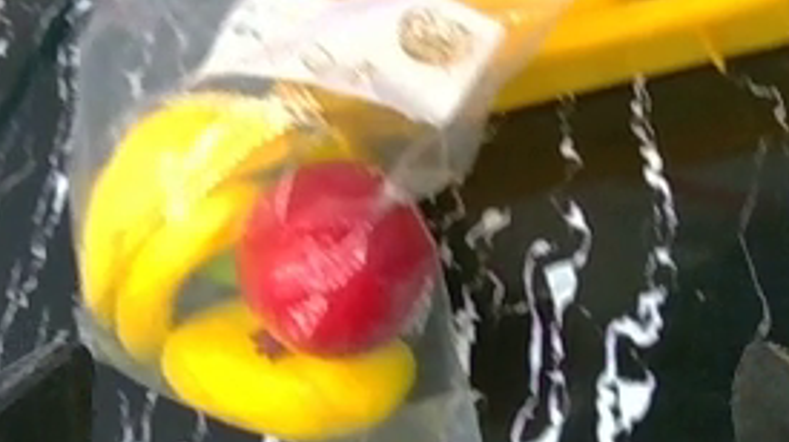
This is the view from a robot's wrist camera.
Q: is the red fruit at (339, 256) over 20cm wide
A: no
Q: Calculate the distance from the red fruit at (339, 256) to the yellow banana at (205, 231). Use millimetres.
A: 69mm
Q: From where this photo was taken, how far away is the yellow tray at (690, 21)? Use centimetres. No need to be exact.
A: 43cm
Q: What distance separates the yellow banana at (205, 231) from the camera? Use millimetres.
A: 451mm
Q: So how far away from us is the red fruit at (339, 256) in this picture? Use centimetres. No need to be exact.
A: 41cm
